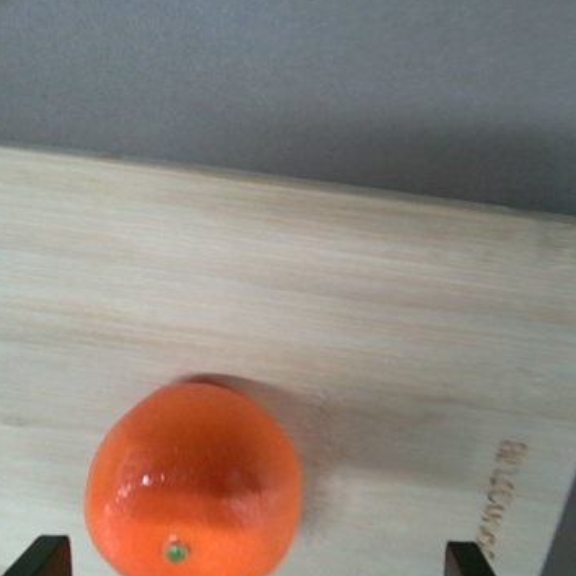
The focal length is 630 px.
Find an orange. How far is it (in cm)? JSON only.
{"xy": [193, 480], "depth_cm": 19.8}
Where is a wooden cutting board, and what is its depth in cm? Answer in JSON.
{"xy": [429, 341], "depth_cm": 22.9}
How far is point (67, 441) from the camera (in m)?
0.257
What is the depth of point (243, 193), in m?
0.215
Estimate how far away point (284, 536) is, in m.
0.215
